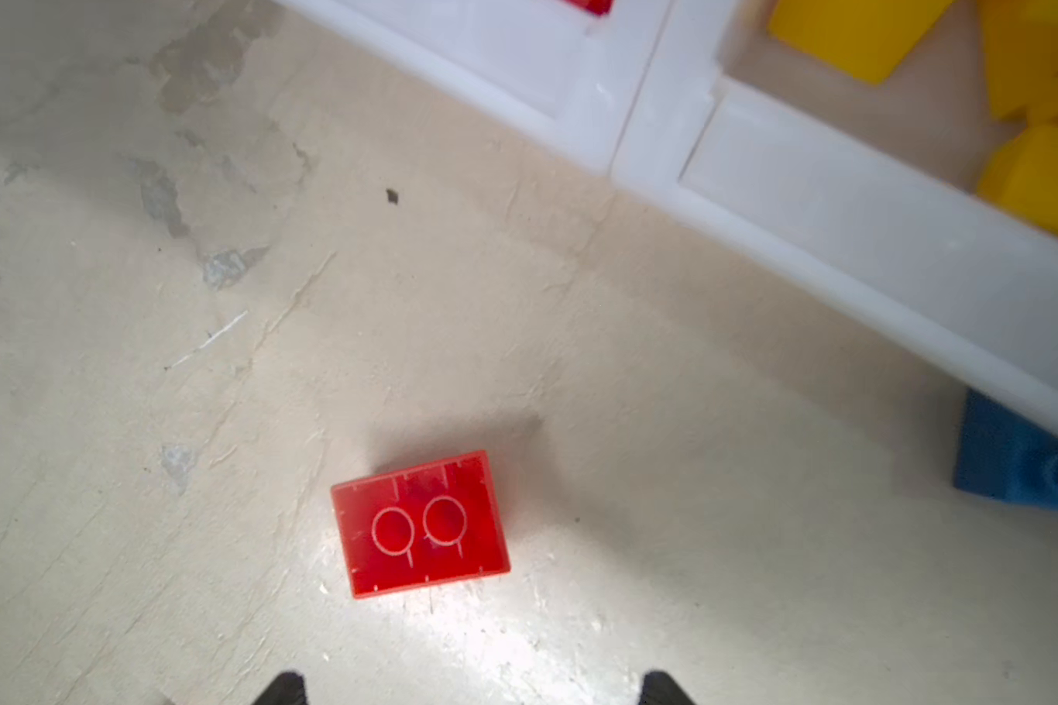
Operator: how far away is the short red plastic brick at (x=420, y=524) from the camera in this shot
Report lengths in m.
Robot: 0.151 m
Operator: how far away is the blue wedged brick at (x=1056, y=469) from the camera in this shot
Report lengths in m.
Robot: 0.114 m
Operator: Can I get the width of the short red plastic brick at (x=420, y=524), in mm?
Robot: 32 mm
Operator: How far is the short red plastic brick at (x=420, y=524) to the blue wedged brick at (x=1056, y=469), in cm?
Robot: 14.9 cm
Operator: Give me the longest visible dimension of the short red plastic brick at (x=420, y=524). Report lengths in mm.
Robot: 48 mm
